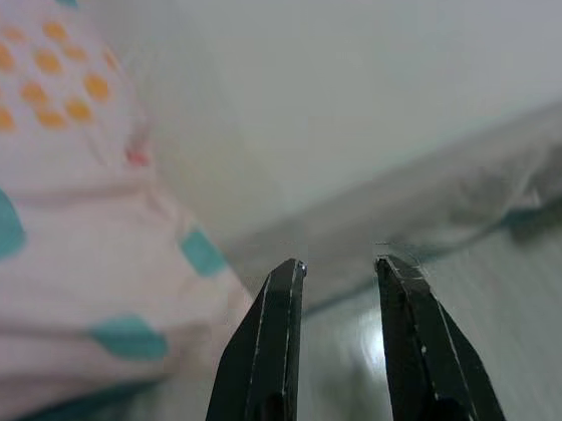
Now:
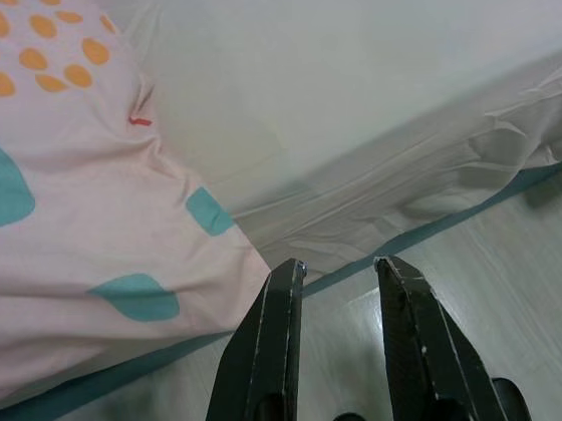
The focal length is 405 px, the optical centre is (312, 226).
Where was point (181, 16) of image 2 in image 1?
[182, 49]
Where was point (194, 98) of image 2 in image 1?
[191, 132]
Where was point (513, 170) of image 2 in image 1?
[501, 209]
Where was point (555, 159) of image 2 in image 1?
[541, 200]
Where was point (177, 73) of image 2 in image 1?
[175, 106]
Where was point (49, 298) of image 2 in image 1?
[34, 337]
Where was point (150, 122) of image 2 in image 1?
[146, 162]
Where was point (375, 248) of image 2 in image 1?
[363, 281]
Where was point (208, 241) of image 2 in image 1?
[199, 282]
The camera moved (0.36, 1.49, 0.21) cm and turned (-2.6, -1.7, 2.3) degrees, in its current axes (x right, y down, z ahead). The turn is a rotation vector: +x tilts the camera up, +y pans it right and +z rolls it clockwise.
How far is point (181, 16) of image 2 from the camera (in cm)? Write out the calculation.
Match in image 1: (182, 49)
Lens distortion: small
With the camera's turn undone = (182, 49) rotated by (2.6, 1.7, -2.3) degrees = (185, 34)
Shift in y = 34 - 16 = 18 px
Pixels from centre = 34 - 226 = -192 px
Depth = (focal length * move down - pixels from centre * move ahead) / shift = (405 * 1.49 - (-192) * 0.21) / 18 = (603.45 - (-40.32)) / 18 = 643.77 / 18 = 35.8 cm
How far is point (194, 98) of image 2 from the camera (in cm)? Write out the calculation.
Match in image 1: (191, 132)
Lens distortion: small
With the camera's turn undone = (191, 132) rotated by (2.6, 1.7, -2.3) degrees = (199, 118)
Shift in y = 118 - 98 = 20 px
Pixels from centre = 118 - 226 = -108 px
Depth = (focal length * move down - pixels from centre * move ahead) / shift = (405 * 1.49 - (-108) * 0.21) / 20 = (603.45 - (-22.68)) / 20 = 626.13 / 20 = 31.3 cm
